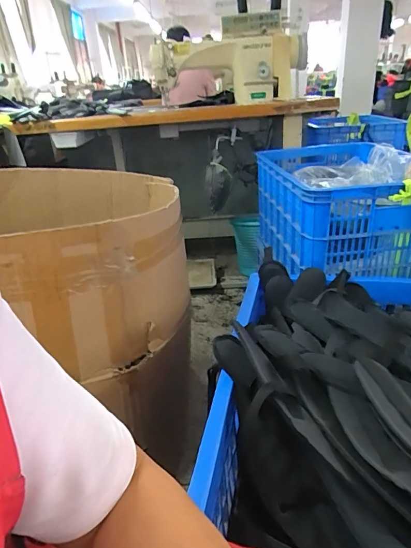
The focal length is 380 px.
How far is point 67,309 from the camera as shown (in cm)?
59.1

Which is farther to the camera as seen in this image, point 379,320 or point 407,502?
point 379,320

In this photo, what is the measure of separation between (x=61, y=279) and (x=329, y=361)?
17.96 inches

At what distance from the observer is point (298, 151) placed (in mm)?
1336

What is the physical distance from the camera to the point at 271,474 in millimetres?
544

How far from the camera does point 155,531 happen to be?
28.3 centimetres

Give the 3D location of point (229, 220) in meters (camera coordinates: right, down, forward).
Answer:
(0.108, -0.244, 1.744)

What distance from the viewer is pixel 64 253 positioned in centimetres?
58.2

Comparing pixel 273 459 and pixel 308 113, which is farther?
pixel 308 113

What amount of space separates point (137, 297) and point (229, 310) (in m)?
0.885

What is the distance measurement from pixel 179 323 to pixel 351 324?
1.124ft

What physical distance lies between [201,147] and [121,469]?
5.218ft

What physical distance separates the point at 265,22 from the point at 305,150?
54.4 cm

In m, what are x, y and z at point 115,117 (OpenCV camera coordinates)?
(-0.314, -0.542, 1.319)

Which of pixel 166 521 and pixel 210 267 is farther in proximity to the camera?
pixel 210 267

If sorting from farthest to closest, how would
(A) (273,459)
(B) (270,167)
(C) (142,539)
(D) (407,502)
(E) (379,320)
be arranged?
(B) (270,167)
(E) (379,320)
(A) (273,459)
(D) (407,502)
(C) (142,539)

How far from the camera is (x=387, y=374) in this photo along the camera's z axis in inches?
23.80

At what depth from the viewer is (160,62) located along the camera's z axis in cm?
142.6

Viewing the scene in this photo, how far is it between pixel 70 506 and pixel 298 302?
2.111 ft

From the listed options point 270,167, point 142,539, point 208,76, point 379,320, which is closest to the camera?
point 142,539

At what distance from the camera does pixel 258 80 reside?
4.500ft

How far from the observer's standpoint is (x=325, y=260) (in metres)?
0.961

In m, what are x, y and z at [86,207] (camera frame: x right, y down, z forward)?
(-0.332, -0.185, 1.057)
